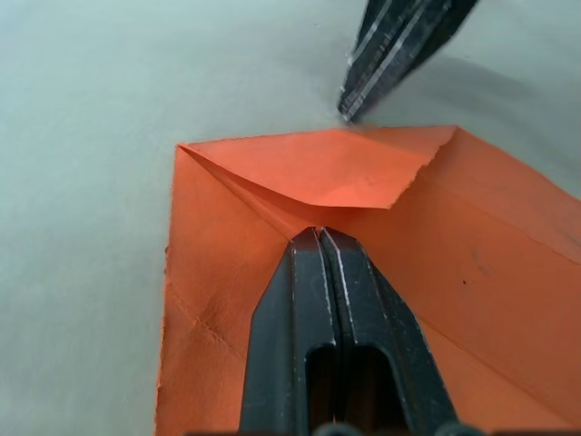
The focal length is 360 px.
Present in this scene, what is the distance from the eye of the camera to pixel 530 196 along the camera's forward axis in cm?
12.2

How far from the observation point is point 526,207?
0.118 metres

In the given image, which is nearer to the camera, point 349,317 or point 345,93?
point 349,317

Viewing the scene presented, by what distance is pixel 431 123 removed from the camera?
138mm

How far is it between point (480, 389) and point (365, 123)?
0.304 feet

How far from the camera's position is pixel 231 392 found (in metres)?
0.075

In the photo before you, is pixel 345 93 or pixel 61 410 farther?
pixel 345 93

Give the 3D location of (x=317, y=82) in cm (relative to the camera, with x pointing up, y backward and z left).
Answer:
(5.4, -14.3, -1.1)

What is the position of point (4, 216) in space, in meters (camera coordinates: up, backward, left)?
(0.000, -0.104, 0.084)

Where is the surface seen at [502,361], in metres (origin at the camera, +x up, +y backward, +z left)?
(-0.037, -0.091, -0.055)

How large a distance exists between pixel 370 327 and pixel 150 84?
0.122 meters

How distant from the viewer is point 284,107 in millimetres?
136

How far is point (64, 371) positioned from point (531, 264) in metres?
0.129

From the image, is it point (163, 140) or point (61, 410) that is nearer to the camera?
point (61, 410)

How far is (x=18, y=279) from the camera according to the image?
9.3cm

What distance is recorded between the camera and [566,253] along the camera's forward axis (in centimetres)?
10.8

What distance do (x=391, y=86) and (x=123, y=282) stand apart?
0.098 meters

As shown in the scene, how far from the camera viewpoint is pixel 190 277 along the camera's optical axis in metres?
0.091

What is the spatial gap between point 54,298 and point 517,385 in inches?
4.72

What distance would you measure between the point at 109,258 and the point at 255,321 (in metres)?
0.058

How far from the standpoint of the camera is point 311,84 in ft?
0.467
